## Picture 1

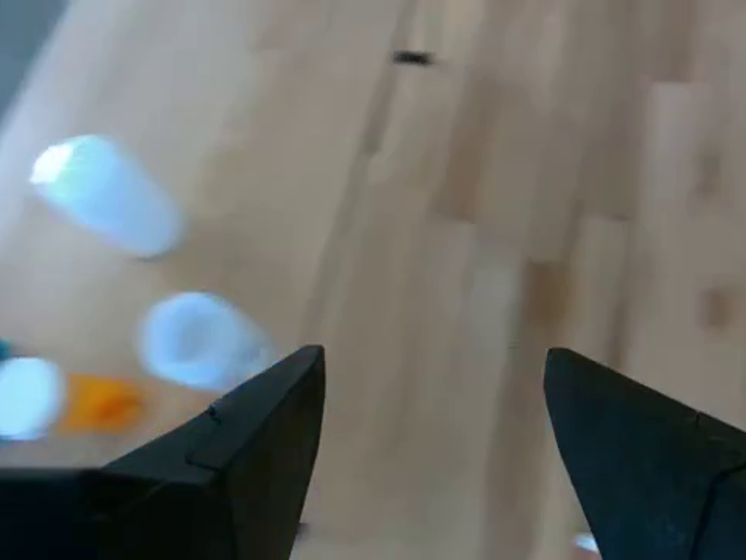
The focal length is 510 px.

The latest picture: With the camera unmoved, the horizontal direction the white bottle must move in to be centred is right.
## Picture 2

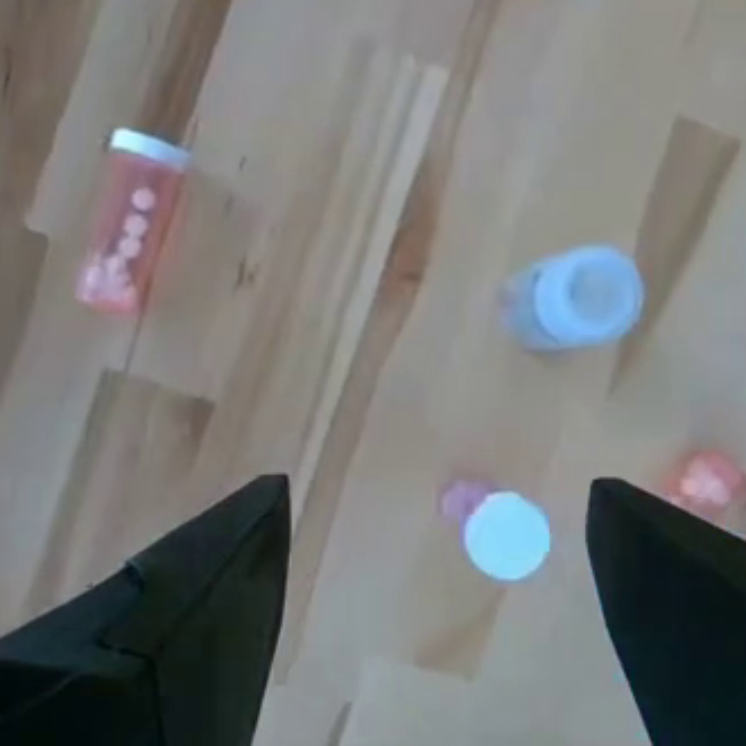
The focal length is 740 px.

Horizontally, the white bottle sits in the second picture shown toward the right.
